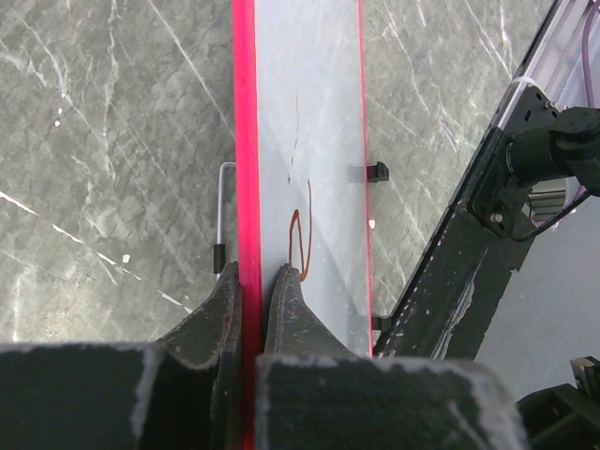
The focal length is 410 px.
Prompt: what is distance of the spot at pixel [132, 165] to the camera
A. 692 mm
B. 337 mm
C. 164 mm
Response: B

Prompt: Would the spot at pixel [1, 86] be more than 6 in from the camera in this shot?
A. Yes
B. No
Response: A

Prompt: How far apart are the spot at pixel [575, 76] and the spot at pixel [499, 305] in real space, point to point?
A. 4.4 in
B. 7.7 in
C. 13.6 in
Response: C

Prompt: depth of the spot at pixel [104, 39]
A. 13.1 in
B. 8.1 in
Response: A

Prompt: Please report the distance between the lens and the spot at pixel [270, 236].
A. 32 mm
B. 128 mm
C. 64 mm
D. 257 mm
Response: B

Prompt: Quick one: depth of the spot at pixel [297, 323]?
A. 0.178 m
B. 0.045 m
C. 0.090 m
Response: C

